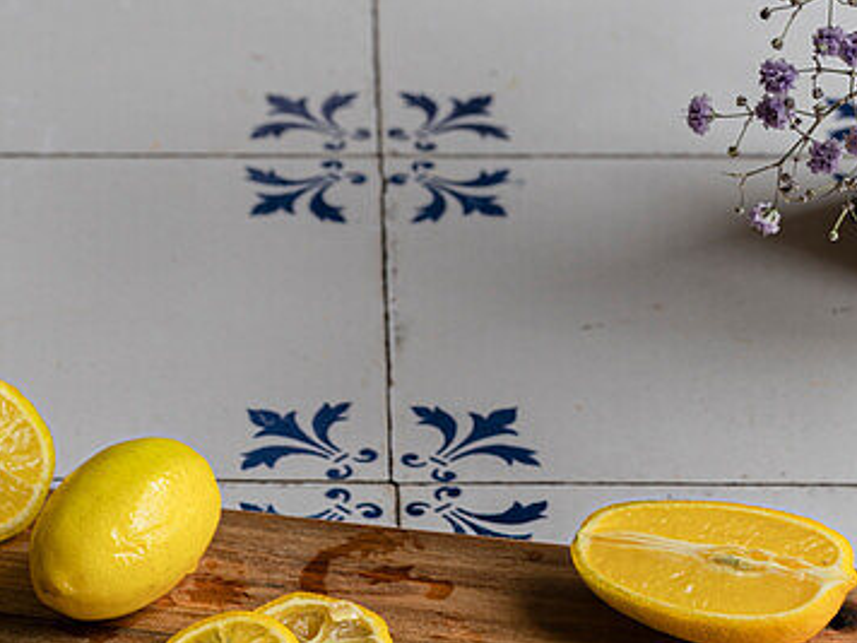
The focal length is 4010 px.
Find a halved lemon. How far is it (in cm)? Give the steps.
Position in the image: (716, 571)
Edge pixels: (574, 550), (850, 588)
Size in pixels = √((850 − 574)² + (588 − 550)²) = 279 px
Real size ≈ 8.2 cm
Distance = focal length × real size / size in pixels = 4010 × 8.2 / 279 = 117.9 cm
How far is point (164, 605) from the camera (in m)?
1.19
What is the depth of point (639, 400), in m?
1.31
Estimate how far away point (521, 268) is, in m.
1.38
